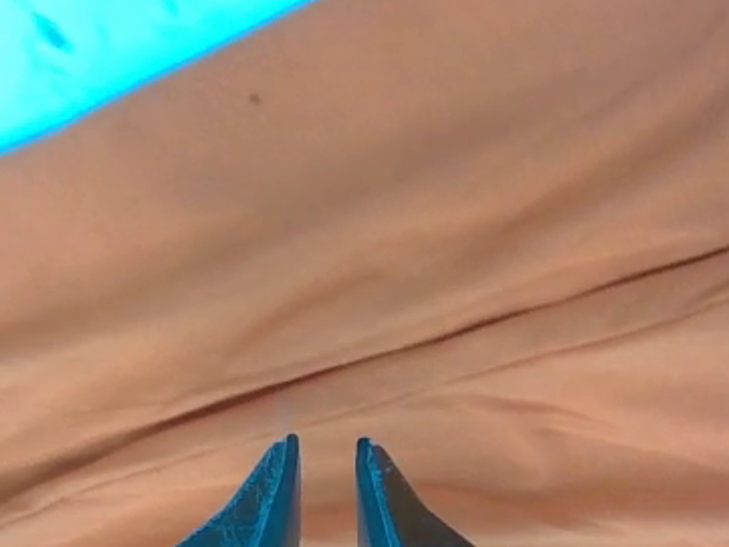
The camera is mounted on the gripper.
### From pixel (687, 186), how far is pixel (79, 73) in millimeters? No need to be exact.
165 mm.

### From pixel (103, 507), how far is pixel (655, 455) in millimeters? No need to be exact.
179 mm.

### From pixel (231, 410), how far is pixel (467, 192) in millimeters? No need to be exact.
98 mm.

